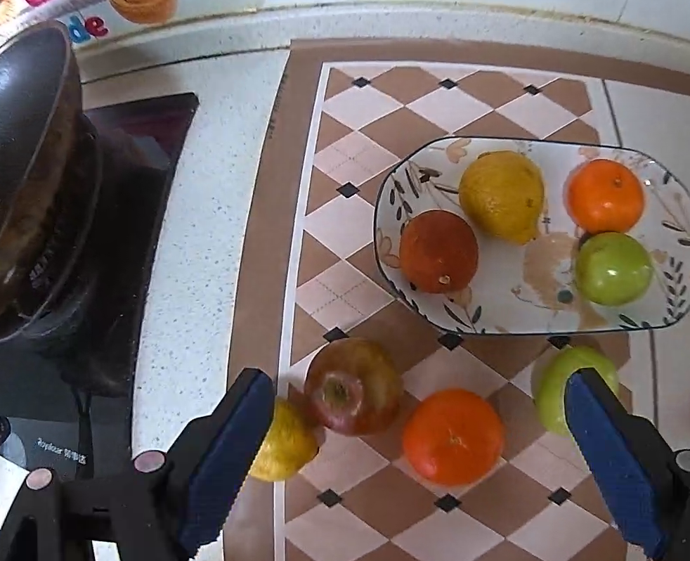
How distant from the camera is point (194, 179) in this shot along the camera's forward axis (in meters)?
0.374

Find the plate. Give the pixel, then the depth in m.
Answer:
(684, 261), 0.271 m

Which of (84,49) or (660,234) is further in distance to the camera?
(84,49)

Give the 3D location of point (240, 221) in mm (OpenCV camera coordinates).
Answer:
(-89, -48, 354)

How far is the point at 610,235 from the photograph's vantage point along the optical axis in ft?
0.839

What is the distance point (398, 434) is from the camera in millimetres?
289

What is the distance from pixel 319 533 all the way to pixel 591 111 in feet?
1.433

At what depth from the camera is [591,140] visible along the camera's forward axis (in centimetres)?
33.1

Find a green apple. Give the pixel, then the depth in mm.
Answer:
[614, 269], 244 mm

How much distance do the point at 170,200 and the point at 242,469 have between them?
1.079ft

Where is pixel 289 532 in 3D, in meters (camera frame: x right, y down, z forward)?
(-0.048, 0.185, 0.278)

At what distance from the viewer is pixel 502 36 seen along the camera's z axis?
0.363m

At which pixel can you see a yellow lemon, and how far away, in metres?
(501,195), 0.261 metres

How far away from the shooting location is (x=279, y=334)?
1.054ft

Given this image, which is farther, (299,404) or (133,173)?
(133,173)

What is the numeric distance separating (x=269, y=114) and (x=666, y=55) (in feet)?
1.418

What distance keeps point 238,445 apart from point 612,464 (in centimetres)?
8.5

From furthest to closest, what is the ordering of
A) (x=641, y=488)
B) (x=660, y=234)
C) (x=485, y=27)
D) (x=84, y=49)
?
(x=84, y=49), (x=485, y=27), (x=660, y=234), (x=641, y=488)

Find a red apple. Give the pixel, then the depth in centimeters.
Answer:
(352,388), 24.8 centimeters

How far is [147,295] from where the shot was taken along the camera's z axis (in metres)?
0.346

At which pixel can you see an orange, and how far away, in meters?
(452, 436), 0.238 meters

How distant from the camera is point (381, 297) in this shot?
12.53 inches

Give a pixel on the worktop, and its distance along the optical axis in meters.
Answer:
[190, 339], 0.331 meters
